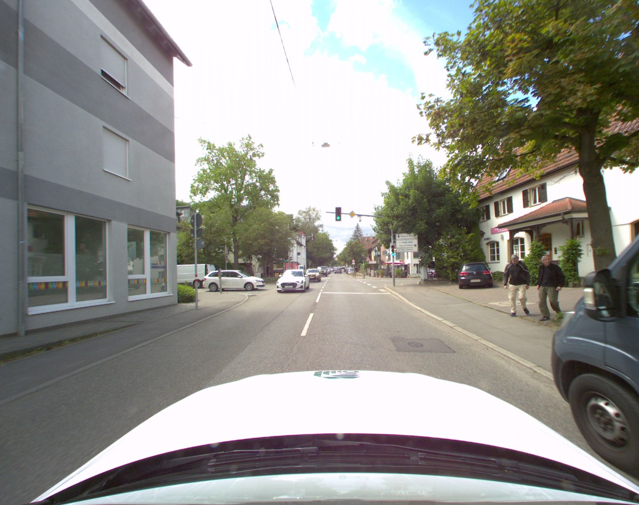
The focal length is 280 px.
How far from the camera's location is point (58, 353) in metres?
5.48

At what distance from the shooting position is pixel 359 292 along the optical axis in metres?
17.0

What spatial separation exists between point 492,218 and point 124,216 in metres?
21.1

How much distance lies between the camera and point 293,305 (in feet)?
37.5

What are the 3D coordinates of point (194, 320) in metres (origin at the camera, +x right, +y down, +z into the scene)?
(-3.87, 2.09, 8.73)

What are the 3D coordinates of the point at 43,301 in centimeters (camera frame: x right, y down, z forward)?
(-699, 125, 736)

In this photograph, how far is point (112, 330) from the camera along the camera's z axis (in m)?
7.23

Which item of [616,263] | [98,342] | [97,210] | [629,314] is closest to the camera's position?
[629,314]

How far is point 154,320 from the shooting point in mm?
8562

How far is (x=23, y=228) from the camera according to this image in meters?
6.83

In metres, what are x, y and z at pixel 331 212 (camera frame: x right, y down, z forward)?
(0.98, -2.96, 21.14)

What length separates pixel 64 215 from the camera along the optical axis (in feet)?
26.4

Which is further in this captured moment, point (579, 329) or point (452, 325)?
point (452, 325)

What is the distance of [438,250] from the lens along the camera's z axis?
1947cm

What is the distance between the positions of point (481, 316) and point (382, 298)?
588 centimetres

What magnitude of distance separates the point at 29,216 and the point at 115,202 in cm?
259

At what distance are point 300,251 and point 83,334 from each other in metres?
67.6

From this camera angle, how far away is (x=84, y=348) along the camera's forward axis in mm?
5787

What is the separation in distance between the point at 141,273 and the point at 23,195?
448 cm

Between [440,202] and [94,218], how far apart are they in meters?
19.2

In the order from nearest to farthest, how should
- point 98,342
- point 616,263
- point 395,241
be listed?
point 616,263, point 98,342, point 395,241

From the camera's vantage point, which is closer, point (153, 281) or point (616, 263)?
point (616, 263)

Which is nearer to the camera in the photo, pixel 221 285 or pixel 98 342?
pixel 98 342
